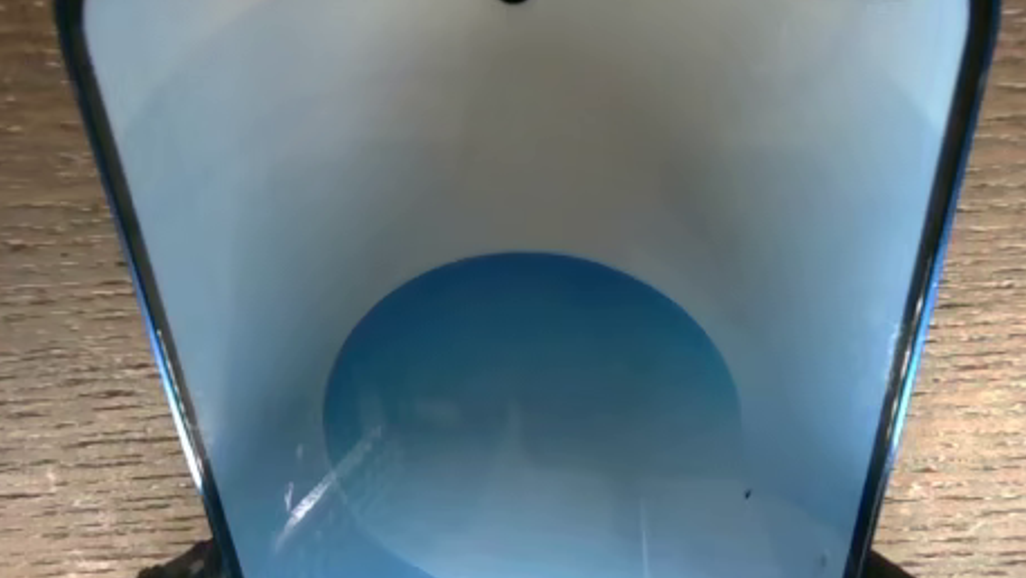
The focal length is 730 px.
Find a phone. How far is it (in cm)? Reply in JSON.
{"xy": [529, 164], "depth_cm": 6.3}
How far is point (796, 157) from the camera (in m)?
0.062
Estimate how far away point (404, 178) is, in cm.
6.4
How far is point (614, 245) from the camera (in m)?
0.066
